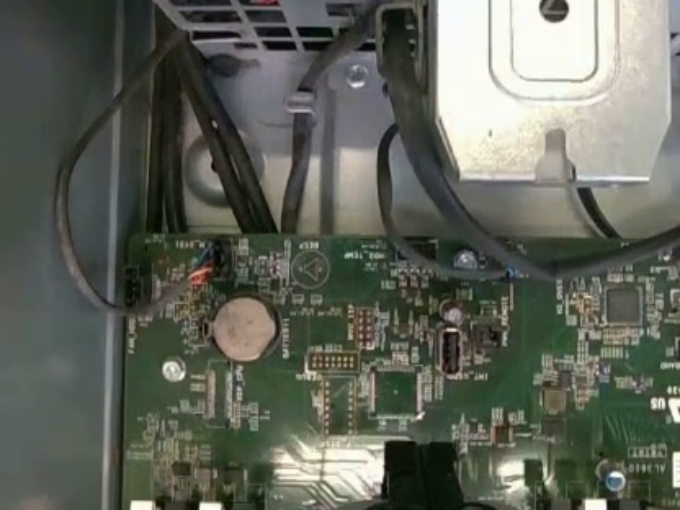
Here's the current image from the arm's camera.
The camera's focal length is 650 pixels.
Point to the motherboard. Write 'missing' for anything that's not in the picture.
(518, 362)
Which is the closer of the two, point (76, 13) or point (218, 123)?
Point (76, 13)
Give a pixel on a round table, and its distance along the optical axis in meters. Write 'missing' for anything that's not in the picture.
missing
